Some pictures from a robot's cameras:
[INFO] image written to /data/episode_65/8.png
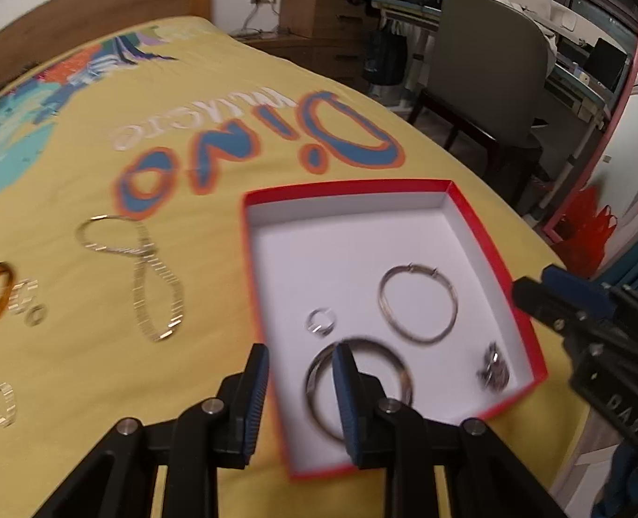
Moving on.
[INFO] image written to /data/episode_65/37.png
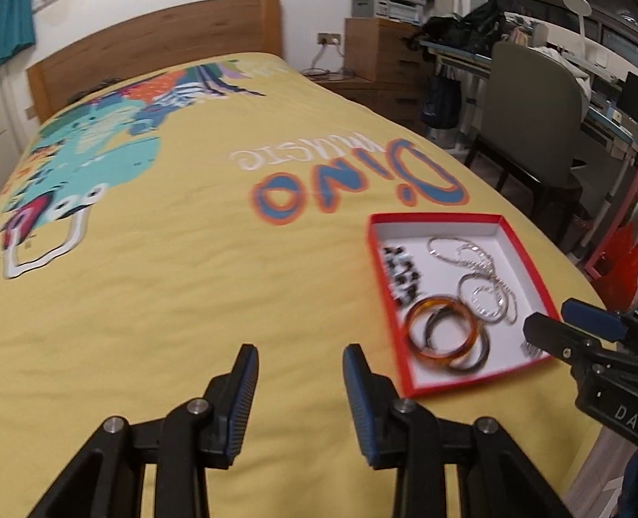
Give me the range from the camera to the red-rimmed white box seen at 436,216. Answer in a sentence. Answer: That's 343 mm.
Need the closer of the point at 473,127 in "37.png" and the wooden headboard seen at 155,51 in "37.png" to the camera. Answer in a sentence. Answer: The wooden headboard seen at 155,51 in "37.png" is nearer the lens.
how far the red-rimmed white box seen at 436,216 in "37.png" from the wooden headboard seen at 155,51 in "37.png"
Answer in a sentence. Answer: My estimate is 1712 mm.
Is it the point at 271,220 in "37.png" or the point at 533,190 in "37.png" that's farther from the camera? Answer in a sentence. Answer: It would be the point at 533,190 in "37.png".
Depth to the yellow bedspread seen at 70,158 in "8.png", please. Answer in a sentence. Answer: It's 290 mm away.
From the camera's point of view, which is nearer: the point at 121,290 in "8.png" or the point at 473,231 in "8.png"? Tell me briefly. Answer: Looks like the point at 121,290 in "8.png".
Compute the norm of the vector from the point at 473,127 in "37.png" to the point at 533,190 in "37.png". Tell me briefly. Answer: roughly 1069 mm
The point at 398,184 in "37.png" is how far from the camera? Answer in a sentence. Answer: The depth is 426 mm.
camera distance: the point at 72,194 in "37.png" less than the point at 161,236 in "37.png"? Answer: no
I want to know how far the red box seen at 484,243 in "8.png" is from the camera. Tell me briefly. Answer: Roughly 232 mm from the viewpoint.
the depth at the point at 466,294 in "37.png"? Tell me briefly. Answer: Around 302 mm.
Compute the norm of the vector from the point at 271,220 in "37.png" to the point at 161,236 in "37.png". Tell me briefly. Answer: Close to 151 mm.
